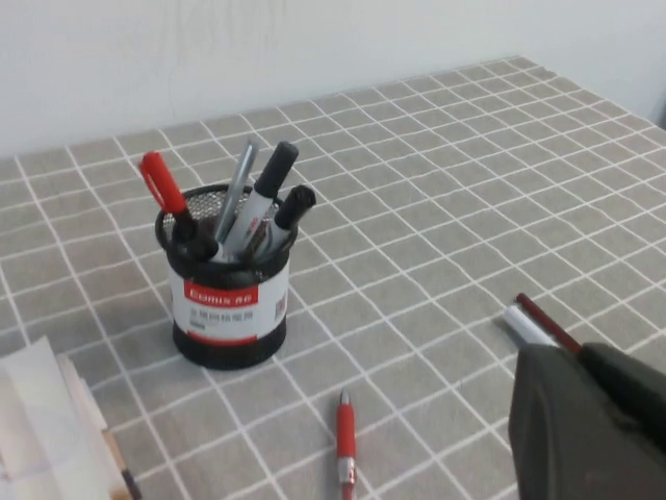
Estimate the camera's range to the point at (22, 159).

about 63 cm

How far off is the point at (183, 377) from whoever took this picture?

about 43 cm

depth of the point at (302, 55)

about 75 cm

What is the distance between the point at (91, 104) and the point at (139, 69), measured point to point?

about 6 cm

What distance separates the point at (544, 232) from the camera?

about 60 cm

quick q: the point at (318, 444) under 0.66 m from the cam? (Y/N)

Y

